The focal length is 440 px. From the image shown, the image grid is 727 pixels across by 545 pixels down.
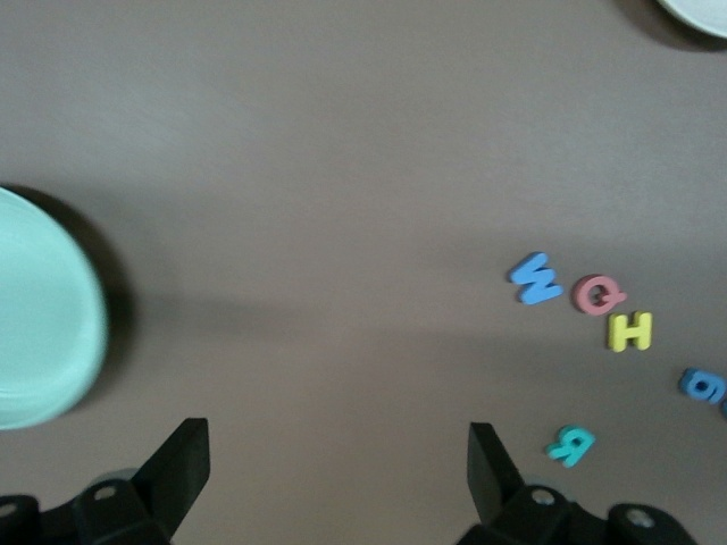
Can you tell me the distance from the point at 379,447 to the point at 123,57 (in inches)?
14.60

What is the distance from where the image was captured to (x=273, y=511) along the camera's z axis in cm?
39.8

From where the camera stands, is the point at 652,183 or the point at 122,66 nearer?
the point at 122,66

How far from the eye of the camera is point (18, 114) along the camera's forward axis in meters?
0.327

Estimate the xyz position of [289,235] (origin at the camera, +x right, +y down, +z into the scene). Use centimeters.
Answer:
(-6.1, -3.3, 34.8)

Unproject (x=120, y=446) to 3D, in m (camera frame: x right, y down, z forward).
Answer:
(-0.216, 0.149, 0.383)

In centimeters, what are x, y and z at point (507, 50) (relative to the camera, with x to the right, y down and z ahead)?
(10.3, -16.7, 32.1)

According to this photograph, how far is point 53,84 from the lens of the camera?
323 millimetres

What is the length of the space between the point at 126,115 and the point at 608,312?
0.412 m

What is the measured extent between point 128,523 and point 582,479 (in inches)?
16.29

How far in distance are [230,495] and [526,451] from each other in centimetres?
26.9

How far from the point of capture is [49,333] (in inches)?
14.02

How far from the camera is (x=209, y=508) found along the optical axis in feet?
1.303

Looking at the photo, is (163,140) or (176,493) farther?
(163,140)

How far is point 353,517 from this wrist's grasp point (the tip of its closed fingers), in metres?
0.284

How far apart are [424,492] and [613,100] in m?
0.361

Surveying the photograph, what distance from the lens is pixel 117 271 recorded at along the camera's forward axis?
35.1 centimetres

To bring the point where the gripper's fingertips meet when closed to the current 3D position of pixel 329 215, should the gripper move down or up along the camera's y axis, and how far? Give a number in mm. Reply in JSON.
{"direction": "up", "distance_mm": 111}

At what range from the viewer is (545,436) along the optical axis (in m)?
0.387

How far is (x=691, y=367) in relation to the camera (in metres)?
0.376

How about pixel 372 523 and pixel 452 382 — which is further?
pixel 372 523

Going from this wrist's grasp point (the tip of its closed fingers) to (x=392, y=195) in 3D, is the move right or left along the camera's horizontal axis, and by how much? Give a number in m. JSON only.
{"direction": "right", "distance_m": 0.030}

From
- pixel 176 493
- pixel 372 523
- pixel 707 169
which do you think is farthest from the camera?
pixel 372 523

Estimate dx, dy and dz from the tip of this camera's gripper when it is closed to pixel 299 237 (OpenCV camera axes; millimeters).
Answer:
(-43, -93, 184)

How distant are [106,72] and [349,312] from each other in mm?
256

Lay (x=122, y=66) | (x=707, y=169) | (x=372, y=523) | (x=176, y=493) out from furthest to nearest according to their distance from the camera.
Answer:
(x=372, y=523)
(x=707, y=169)
(x=122, y=66)
(x=176, y=493)

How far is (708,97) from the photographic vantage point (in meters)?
0.330
